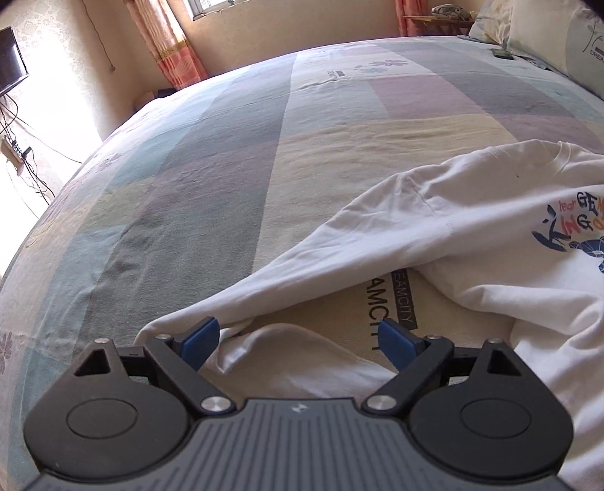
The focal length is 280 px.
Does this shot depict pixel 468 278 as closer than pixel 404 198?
Yes

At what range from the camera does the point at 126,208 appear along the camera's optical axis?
409 millimetres

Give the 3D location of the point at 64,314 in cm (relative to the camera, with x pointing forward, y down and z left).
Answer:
(28.7, 8.3, 33.0)

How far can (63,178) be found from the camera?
1.199 m

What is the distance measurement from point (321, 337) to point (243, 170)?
0.886ft

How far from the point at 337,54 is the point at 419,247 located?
0.949m

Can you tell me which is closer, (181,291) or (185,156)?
(181,291)

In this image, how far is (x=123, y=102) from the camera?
1.708 m

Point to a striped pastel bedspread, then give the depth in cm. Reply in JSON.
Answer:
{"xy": [234, 159], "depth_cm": 39.8}

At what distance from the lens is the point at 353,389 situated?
151 millimetres

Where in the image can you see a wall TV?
(10, 57)

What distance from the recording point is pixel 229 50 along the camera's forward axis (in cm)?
176.2

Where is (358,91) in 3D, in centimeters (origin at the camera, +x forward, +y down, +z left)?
(46.7, -31.4, -11.4)

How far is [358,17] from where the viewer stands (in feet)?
4.995

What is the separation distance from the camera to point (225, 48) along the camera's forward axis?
5.748 feet

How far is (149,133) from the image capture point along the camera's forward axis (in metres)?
0.692

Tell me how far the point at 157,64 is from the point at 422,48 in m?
2.075

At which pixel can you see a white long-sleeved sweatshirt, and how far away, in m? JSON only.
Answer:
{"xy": [472, 242], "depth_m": 0.193}

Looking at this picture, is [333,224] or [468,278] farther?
[333,224]

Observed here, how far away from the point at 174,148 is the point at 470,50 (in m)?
1.018
